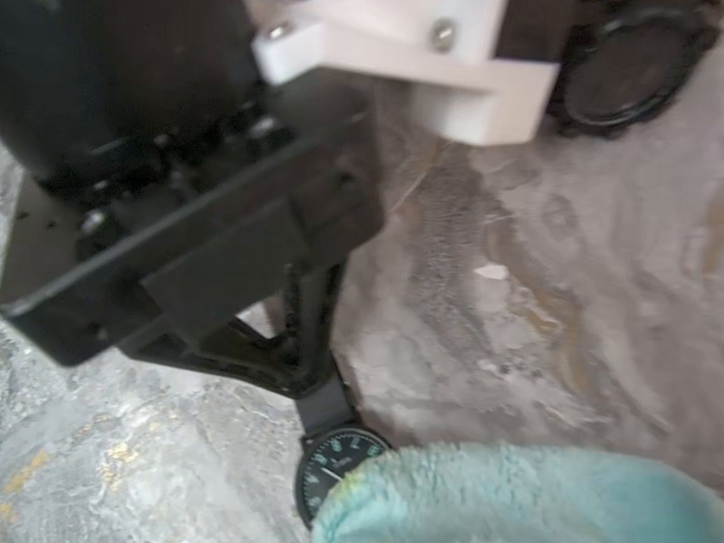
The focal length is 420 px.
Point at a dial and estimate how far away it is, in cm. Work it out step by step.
Position in the image: (341, 449)
Edge pixels: (296, 496), (367, 429)
Apparent size = sqrt((367 - 296)**2 + (496 - 429)**2) = 98 px
Real size ~ 3.5 cm
Distance = focal length * real size / apparent size = 420 * 3.5 / 98 = 15.0 cm
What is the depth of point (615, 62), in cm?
16.2
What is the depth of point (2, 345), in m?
0.191
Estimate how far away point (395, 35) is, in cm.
9.0
